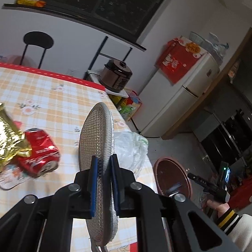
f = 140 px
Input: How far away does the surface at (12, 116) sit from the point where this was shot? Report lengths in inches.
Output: approx. 12 in
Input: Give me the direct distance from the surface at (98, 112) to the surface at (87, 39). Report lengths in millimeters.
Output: approx. 1363 mm
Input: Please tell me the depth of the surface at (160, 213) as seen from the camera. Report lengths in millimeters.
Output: approx. 60 mm
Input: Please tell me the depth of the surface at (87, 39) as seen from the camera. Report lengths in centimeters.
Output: approx. 117 cm
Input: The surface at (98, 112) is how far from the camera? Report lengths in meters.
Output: approx. 0.14 m
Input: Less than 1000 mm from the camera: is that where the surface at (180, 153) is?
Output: no
